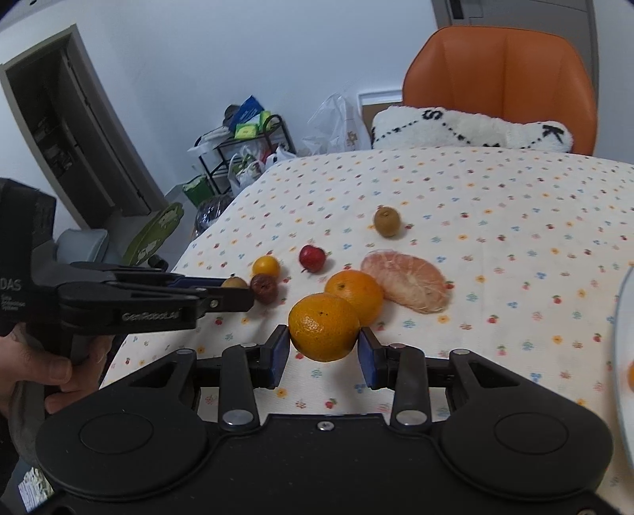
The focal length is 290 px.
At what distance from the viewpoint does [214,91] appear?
5.352ft

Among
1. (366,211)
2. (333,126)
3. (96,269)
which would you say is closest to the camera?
(96,269)

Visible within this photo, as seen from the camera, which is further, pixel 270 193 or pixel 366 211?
pixel 270 193

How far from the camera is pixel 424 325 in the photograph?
196 mm

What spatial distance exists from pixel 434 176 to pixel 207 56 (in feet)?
6.09

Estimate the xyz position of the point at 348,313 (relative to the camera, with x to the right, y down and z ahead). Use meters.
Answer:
(0.011, 0.025, 0.138)

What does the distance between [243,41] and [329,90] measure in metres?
0.61

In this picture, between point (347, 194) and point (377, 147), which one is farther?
point (377, 147)

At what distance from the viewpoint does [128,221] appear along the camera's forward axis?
261.3 centimetres

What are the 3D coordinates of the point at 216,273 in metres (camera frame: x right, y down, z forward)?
(-0.116, 0.013, 0.302)

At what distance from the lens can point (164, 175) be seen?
2.32 meters

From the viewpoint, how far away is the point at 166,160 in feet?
7.26

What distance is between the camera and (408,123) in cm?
59.2

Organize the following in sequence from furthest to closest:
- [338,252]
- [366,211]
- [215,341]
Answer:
[366,211] > [338,252] > [215,341]

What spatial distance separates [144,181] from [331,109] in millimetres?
1892

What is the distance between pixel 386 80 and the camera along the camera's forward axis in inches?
51.96

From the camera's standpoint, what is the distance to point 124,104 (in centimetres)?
183.6

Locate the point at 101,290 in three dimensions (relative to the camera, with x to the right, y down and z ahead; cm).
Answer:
(-12.8, 1.6, 13.4)

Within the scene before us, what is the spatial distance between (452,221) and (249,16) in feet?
5.63

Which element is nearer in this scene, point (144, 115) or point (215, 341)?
point (215, 341)

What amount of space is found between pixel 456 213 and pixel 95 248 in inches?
59.28

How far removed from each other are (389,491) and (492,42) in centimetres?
78.3

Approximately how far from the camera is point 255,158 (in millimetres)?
1663
